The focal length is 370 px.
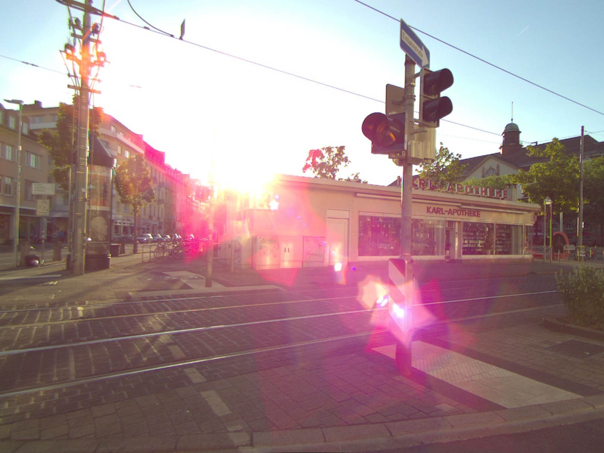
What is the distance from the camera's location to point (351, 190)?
18712 millimetres

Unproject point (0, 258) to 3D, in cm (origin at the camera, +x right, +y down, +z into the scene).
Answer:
(-1563, 159, 1978)

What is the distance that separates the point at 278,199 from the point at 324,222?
269 cm

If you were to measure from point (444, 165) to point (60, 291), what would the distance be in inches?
1258

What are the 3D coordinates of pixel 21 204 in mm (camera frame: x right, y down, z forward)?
(-29813, -2208, 40534)

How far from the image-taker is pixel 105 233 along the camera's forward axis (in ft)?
50.5

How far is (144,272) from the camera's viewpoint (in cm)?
1312

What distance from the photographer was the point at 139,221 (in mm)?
77354

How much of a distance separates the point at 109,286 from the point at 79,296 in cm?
126

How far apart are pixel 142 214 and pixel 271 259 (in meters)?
70.8

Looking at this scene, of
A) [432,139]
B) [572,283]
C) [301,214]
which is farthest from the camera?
[301,214]

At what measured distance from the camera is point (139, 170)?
28.5 meters

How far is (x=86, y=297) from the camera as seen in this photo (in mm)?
8174

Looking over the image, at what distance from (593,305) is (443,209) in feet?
55.1

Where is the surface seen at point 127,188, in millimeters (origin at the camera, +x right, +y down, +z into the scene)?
(-13492, -2780, 29213)

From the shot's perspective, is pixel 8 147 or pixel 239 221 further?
pixel 8 147

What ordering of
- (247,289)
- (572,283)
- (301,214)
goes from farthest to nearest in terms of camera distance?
(301,214)
(247,289)
(572,283)

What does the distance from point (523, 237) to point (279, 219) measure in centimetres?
2089

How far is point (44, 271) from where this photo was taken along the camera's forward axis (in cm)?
1275

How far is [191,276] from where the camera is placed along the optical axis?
11.4 m

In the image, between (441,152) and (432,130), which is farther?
(441,152)

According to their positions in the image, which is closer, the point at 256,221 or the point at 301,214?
the point at 256,221

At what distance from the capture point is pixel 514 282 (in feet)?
40.6
